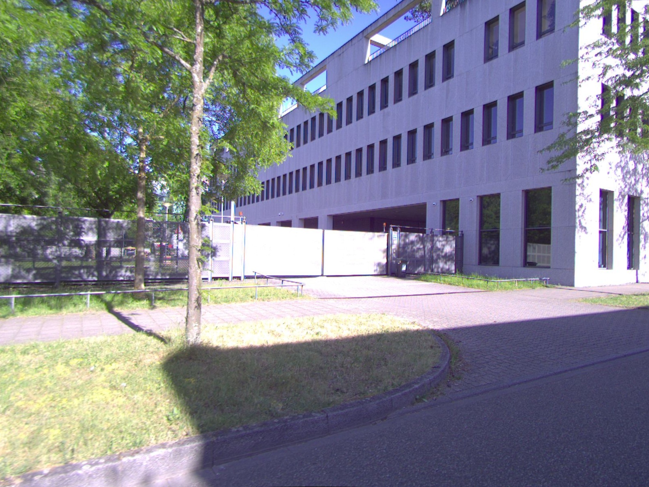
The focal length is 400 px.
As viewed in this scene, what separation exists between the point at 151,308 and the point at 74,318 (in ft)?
5.03

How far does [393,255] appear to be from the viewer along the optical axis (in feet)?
68.1

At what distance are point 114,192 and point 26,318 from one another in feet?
23.4

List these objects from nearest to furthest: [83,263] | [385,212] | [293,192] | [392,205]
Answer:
[83,263] < [392,205] < [385,212] < [293,192]

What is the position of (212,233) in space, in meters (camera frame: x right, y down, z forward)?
(-4.43, -0.38, 15.70)

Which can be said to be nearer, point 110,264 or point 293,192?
point 110,264

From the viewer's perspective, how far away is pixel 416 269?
23376 mm

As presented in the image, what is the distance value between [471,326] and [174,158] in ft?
29.3

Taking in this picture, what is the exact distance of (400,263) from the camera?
20041 mm

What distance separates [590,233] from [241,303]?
17975mm

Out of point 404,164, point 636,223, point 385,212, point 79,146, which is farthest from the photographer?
point 385,212

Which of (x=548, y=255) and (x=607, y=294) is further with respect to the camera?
(x=548, y=255)

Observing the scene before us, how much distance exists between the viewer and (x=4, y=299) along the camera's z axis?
8.34 metres

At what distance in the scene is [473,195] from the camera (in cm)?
2301

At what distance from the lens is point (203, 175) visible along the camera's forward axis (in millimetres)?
4974

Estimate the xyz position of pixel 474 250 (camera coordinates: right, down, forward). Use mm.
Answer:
(8596, 388, 23008)

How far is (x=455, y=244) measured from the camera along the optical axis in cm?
2345

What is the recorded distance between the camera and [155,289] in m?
10.5

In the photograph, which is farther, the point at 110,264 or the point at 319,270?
the point at 319,270

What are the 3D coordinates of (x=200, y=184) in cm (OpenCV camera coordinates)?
(-157, -72, 501)

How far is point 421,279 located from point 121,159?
1248 cm

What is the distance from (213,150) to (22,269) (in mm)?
7266

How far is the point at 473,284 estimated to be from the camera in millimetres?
16092
